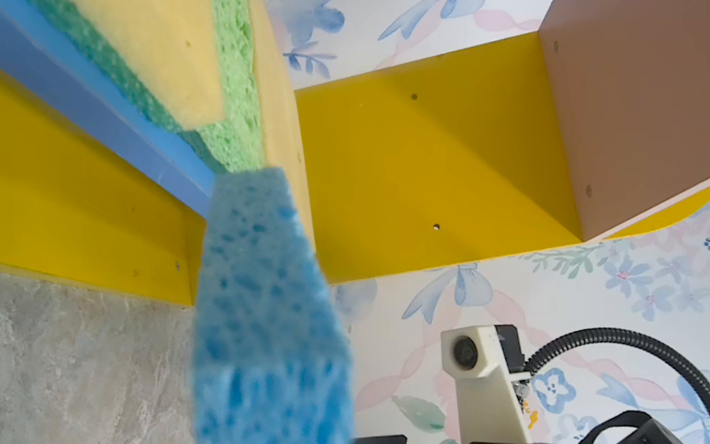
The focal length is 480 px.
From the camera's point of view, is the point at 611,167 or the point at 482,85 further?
the point at 482,85

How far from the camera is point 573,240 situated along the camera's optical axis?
0.478 m

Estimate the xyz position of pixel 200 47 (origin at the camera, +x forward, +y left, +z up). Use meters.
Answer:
(0.130, 0.043, 0.044)

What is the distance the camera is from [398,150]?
504mm

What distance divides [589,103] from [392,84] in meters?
0.177

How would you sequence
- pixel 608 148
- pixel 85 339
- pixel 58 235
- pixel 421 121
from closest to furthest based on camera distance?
1. pixel 58 235
2. pixel 85 339
3. pixel 608 148
4. pixel 421 121

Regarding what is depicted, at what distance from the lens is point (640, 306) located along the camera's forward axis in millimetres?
821

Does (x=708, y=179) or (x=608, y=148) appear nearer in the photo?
(x=708, y=179)

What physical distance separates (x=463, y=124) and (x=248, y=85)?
1.102 ft

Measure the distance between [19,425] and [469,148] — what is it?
0.434 m

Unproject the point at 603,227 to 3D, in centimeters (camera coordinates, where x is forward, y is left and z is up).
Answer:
(43.9, -20.1, -0.8)

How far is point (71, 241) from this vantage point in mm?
291

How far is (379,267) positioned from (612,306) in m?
0.517

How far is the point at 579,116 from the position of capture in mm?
461

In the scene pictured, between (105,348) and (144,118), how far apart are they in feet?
0.838

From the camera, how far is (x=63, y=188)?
0.292 metres

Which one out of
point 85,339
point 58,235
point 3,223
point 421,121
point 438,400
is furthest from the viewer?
point 438,400

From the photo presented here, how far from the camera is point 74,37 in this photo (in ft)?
0.330

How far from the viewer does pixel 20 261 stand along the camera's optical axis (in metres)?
0.241

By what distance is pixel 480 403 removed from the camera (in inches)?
12.79

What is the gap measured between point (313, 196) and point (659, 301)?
2.030ft

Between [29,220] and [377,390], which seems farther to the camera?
[377,390]

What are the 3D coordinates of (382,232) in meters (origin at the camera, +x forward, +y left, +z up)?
(0.488, -0.024, -0.012)
